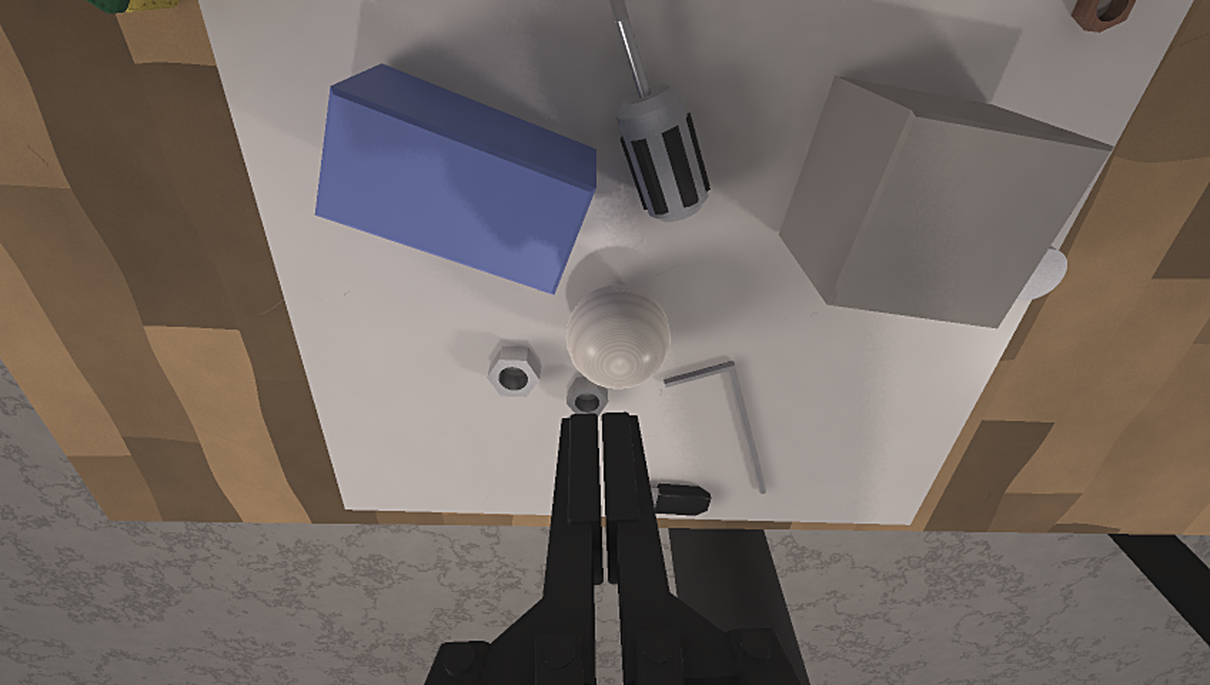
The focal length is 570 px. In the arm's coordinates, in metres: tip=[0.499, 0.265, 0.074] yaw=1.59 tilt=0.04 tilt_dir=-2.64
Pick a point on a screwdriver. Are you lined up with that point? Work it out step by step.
Screwdriver: at (659, 140)
Going straight down, the gripper lands at: (598, 264)
Error right in the image ≈ 0.020 m
Error up in the image ≈ 0.052 m
Image right, in the arm's axes = (cos(yaw), sin(yaw)) = (cos(1.59), sin(1.59)) = (-0.019, 1.000)
Image up, in the arm's axes = (-sin(yaw), cos(yaw)) = (-1.000, -0.019)
Move = error right × image right + error up × image up = 0.020 × (-0.019, 1.000) + 0.052 × (-1.000, -0.019) = (-0.052, 0.019) m
Target = tip + move = (0.499, 0.265) + (-0.052, 0.019) = (0.447, 0.284) m
Length of the move = √((-0.052)² + 0.019²) = 0.055 m
Lined up (within 0.02 m)? 0.055 ≥ 0.02, so no
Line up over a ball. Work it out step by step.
Ball: at (618, 336)
Going straight down, the gripper lands at: (598, 264)
Error right in the image ≈ 0.007 m
Error up in the image ≈ -0.010 m
Image right, in the arm's axes = (cos(yaw), sin(yaw)) = (cos(1.59), sin(1.59)) = (-0.019, 1.000)
Image up, in the arm's axes = (-sin(yaw), cos(yaw)) = (-1.000, -0.019)
Move = error right × image right + error up × image up = 0.007 × (-0.019, 1.000) + (-0.010) × (-1.000, -0.019) = (0.010, 0.007) m
Target = tip + move = (0.499, 0.265) + (0.010, 0.007) = (0.509, 0.272) m
Length of the move = √(0.010² + 0.007²) = 0.012 m
Lined up to begin with (within 0.02 m)? 0.012 < 0.02, so yes
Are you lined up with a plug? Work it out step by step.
Plug: at (679, 500)
Going straight down, the gripper lands at: (598, 264)
Error right in the image ≈ 0.038 m
Error up in the image ≈ -0.129 m
Image right, in the arm's axes = (cos(yaw), sin(yaw)) = (cos(1.59), sin(1.59)) = (-0.019, 1.000)
Image up, in the arm's axes = (-sin(yaw), cos(yaw)) = (-1.000, -0.019)
Move = error right × image right + error up × image up = 0.038 × (-0.019, 1.000) + (-0.129) × (-1.000, -0.019) = (0.128, 0.040) m
Target = tip + move = (0.499, 0.265) + (0.128, 0.040) = (0.627, 0.305) m
Length of the move = √(0.128² + 0.040²) = 0.134 m
Lined up (within 0.02 m)? 0.134 ≥ 0.02, so no
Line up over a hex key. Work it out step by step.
Hex key: at (739, 407)
Going straight down, the gripper lands at: (598, 264)
Error right in the image ≈ 0.063 m
Error up in the image ≈ -0.072 m
Image right, in the arm's axes = (cos(yaw), sin(yaw)) = (cos(1.59), sin(1.59)) = (-0.019, 1.000)
Image up, in the arm's axes = (-sin(yaw), cos(yaw)) = (-1.000, -0.019)
Move = error right × image right + error up × image up = 0.063 × (-0.019, 1.000) + (-0.072) × (-1.000, -0.019) = (0.071, 0.064) m
Target = tip + move = (0.499, 0.265) + (0.071, 0.064) = (0.570, 0.329) m
Length of the move = √(0.071² + 0.064²) = 0.096 m
Lined up to begin with (within 0.02 m)? 0.096 ≥ 0.02, so no
